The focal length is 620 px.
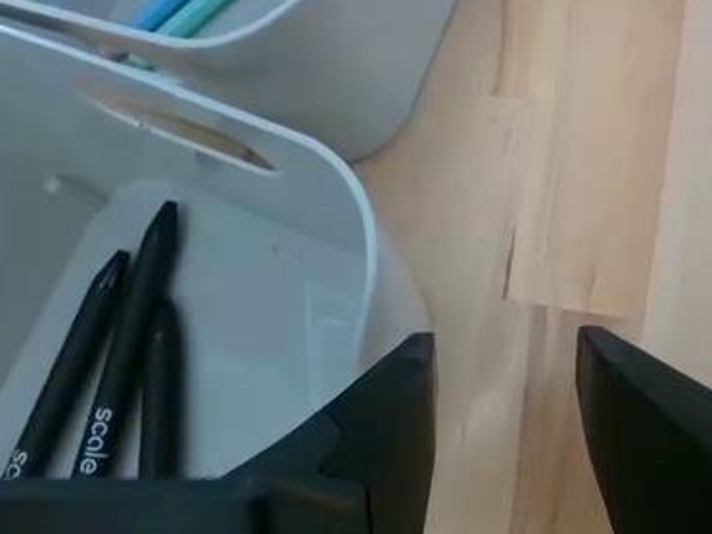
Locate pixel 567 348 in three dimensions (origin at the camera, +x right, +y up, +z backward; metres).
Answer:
(0.056, -0.022, -0.159)

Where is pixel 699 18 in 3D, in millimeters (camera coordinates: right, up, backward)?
(100, 73, -167)

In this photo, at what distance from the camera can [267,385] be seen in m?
0.18

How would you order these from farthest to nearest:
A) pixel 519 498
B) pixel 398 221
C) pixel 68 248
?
pixel 68 248, pixel 398 221, pixel 519 498

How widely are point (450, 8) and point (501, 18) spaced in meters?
0.02

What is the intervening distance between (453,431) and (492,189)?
0.07m

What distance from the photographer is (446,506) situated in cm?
16.0

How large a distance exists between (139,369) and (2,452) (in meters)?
0.05

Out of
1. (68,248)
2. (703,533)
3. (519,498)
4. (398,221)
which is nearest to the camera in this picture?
(703,533)

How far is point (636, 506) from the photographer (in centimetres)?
7.7

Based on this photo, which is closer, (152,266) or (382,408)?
(382,408)

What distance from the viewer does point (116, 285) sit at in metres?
0.20

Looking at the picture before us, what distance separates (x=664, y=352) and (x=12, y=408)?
0.19 meters

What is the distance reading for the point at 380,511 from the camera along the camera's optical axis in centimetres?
6.4

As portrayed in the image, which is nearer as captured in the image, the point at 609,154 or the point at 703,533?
the point at 703,533

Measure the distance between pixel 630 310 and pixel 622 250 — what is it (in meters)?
0.02

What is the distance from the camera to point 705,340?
0.487 feet

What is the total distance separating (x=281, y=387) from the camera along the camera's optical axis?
0.590ft

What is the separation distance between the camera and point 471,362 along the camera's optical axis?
16.6 centimetres

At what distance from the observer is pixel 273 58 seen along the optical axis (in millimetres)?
141

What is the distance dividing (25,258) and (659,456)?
18.4 cm

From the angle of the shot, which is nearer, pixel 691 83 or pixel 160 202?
pixel 691 83

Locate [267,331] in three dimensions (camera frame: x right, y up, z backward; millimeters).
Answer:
(-24, -18, -185)
